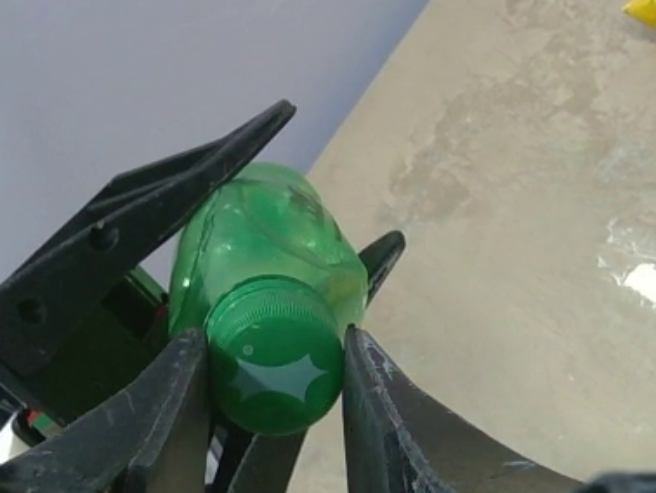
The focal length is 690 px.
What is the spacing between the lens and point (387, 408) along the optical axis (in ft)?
0.311

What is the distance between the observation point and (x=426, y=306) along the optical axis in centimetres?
57.6

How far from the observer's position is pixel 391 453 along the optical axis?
0.265ft

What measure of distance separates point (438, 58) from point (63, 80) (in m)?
0.344

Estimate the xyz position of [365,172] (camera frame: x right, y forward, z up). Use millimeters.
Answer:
(35, 670, 72)

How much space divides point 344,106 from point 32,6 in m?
0.332

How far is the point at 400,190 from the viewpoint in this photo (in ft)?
2.084

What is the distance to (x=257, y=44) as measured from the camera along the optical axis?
0.651 meters

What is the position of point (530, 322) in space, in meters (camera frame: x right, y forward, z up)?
(0.149, 0.515, -0.056)

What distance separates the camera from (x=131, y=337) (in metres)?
0.203

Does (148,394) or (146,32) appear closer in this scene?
(148,394)

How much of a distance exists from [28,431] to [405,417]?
0.439 ft

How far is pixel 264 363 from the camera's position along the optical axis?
133 millimetres

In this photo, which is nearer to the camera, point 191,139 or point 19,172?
point 19,172

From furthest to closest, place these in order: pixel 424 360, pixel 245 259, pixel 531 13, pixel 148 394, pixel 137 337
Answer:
pixel 531 13, pixel 424 360, pixel 137 337, pixel 245 259, pixel 148 394

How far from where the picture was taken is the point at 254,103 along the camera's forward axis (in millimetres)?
683

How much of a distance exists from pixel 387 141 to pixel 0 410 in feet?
1.634

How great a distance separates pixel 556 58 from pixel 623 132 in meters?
0.098

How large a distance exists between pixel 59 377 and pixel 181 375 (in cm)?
8.8

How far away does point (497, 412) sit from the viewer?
0.507 m

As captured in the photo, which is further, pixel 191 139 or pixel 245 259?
pixel 191 139

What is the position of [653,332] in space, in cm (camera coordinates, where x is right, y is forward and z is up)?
(21.3, 45.9, -5.6)

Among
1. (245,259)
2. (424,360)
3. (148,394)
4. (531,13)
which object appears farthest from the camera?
(531,13)
